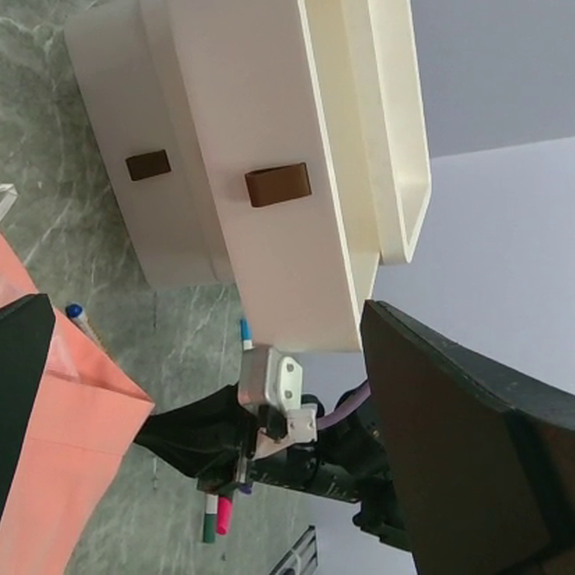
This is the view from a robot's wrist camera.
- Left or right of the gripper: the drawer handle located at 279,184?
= right
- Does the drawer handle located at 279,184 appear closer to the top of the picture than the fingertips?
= yep
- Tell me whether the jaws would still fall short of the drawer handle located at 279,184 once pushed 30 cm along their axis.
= nope
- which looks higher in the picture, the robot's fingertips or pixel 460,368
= the robot's fingertips
